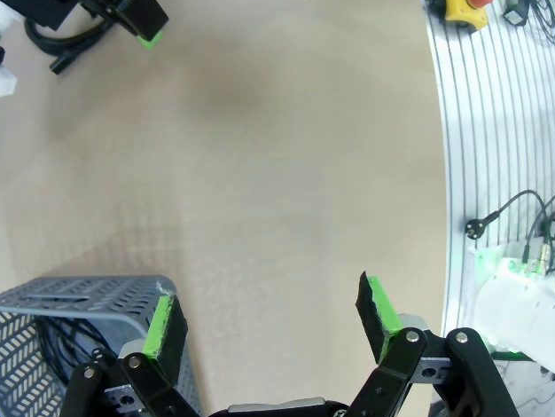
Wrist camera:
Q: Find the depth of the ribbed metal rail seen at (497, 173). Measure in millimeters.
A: Roughly 497 millimeters.
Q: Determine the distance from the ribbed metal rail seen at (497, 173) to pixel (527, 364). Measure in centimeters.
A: Best guess: 186 centimeters.
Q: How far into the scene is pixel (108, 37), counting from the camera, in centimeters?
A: 29 centimeters.
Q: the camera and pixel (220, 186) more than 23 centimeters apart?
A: yes
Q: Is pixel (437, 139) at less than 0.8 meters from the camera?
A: yes
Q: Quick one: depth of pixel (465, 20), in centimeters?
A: Around 42 centimeters.
